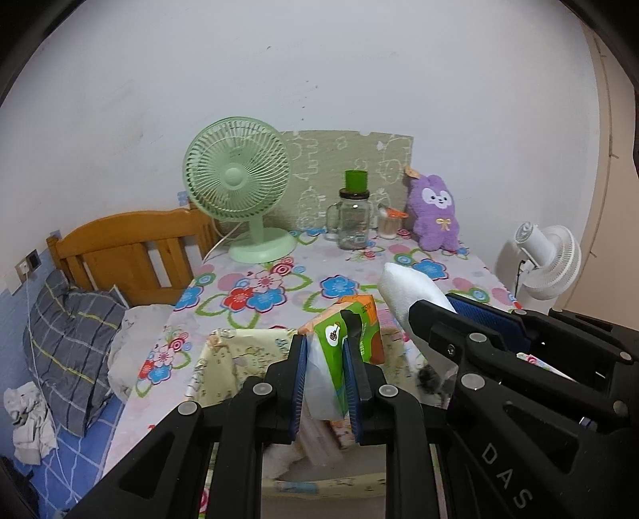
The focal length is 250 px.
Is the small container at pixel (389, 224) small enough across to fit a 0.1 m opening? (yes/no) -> yes
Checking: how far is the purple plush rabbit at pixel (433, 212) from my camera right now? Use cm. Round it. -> 57 cm
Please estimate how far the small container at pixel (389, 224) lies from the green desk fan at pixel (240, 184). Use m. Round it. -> 0.40 m
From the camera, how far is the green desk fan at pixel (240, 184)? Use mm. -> 408 mm
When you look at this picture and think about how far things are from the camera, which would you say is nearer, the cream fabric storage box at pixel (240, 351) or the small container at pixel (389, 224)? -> the cream fabric storage box
